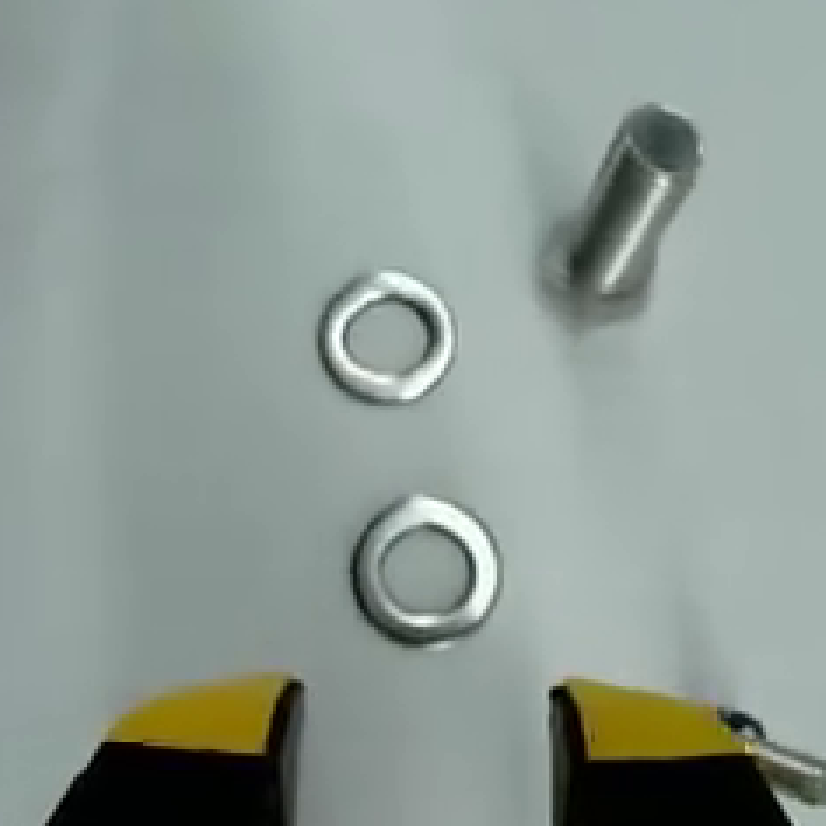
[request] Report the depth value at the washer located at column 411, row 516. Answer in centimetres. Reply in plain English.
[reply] I'd say 18.0 centimetres.
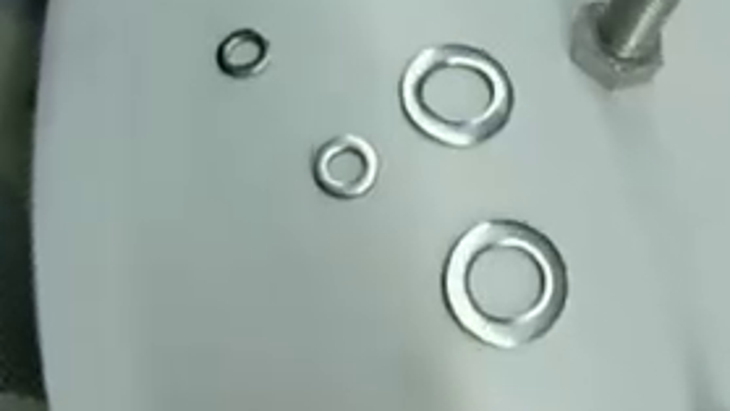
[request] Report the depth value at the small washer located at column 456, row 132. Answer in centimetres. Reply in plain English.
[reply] I'd say 16.8 centimetres.
